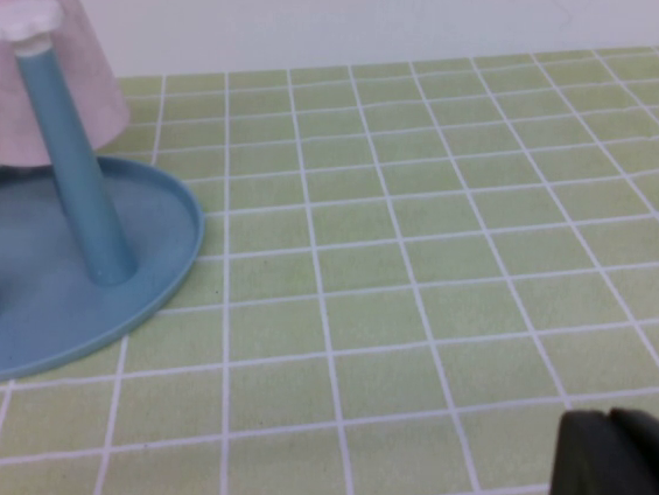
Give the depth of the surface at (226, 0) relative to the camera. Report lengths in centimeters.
54.0 centimeters.

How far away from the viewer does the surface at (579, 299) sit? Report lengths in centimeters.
37.1 centimeters.

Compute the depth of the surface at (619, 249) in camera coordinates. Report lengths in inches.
15.8 inches.

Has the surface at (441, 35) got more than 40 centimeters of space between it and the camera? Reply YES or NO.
YES.

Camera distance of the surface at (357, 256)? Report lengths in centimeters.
39.9 centimeters.

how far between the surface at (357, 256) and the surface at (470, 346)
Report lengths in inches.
3.4 inches.

